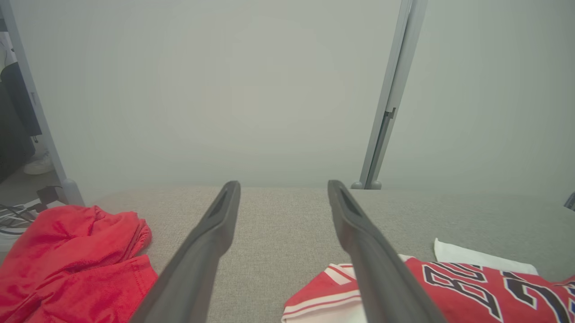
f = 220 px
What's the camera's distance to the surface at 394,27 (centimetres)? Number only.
58
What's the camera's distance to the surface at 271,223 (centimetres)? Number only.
34
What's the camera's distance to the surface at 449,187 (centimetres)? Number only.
82
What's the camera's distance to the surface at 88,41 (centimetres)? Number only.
51
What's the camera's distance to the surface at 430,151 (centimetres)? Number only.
75
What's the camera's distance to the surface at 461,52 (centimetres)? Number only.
62
